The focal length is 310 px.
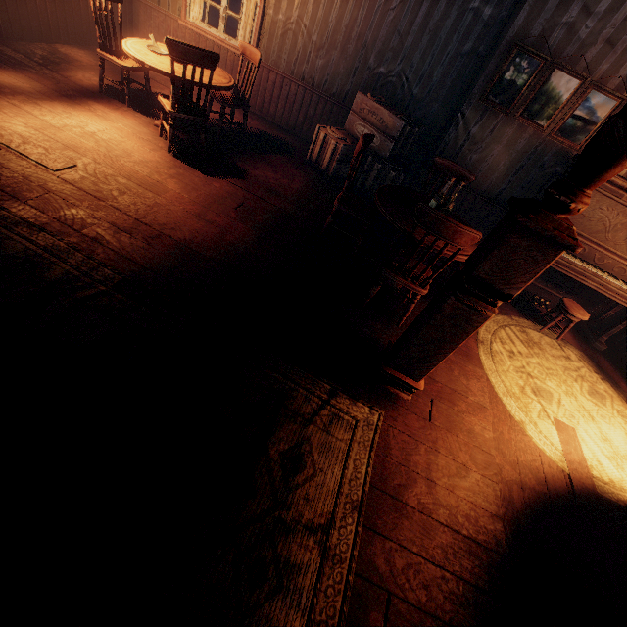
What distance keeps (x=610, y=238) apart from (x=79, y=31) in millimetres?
9112

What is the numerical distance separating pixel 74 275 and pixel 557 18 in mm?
5767

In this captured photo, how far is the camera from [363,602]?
166 cm

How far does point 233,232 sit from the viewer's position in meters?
3.46

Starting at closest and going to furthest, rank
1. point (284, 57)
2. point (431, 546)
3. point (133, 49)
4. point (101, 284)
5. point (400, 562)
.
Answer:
1. point (400, 562)
2. point (431, 546)
3. point (101, 284)
4. point (133, 49)
5. point (284, 57)

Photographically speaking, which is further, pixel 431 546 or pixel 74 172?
pixel 74 172

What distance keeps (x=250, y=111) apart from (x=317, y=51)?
1.71m

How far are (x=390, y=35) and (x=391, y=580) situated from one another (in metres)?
7.03

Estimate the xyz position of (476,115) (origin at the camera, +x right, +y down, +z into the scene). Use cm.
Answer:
(230, -279, 441)

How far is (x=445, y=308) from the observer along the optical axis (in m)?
2.12

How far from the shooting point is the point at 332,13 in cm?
525

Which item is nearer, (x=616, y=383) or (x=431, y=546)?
(x=431, y=546)

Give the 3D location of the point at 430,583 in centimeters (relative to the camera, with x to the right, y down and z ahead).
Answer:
(68, 158, 183)

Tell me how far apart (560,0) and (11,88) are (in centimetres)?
658

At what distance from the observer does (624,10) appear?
3471 mm

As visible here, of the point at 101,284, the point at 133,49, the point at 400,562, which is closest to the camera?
the point at 400,562

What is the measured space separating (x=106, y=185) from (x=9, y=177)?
734 millimetres

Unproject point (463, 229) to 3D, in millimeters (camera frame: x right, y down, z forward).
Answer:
(1210, -674, 2523)

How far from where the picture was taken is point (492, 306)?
2.01 metres

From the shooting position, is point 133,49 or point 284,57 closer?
point 133,49

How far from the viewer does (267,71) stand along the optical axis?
6008 millimetres

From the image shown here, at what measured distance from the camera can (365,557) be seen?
1801mm

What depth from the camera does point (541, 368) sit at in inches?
148
